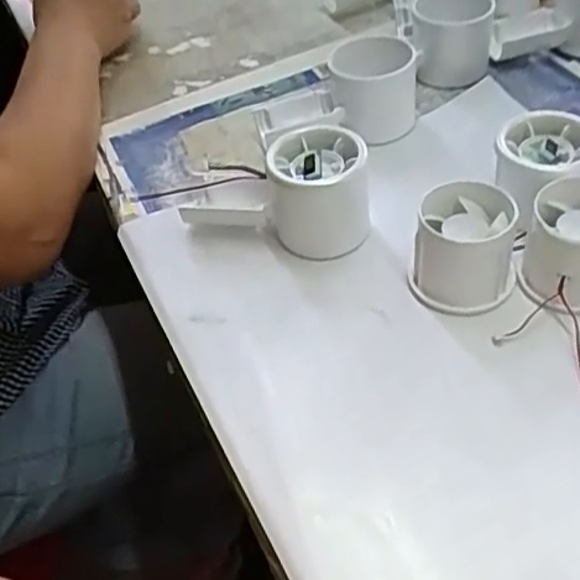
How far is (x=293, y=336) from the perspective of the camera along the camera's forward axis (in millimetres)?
382

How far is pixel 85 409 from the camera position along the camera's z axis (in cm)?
60.3

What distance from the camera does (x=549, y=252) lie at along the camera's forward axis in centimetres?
36.3

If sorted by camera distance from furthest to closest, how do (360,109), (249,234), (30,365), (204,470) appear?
1. (204,470)
2. (30,365)
3. (360,109)
4. (249,234)

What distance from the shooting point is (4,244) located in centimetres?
43.8

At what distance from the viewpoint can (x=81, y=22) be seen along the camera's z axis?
0.55 meters

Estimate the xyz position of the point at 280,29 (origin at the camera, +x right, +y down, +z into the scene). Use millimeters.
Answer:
(-9, -235, 643)

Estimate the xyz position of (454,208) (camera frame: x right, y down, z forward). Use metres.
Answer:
(0.090, -0.045, 0.388)

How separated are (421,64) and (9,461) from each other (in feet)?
1.46

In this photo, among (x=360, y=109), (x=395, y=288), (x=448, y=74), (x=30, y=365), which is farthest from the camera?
(x=30, y=365)

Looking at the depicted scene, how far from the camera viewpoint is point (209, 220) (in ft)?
1.45

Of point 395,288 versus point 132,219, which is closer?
point 395,288

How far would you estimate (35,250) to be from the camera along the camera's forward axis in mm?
452

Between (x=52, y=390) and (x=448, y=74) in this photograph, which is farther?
(x=52, y=390)

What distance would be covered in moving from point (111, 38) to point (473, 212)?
0.35m

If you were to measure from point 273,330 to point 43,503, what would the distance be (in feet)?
1.00

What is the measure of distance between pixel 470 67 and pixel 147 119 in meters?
0.25

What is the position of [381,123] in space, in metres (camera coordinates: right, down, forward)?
(0.065, -0.118, 0.505)

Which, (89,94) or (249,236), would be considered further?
(89,94)

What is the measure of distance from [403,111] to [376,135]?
2.5 cm

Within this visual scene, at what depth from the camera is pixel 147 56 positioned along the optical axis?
632mm

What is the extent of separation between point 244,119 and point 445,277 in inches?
8.87

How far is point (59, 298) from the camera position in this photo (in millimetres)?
656
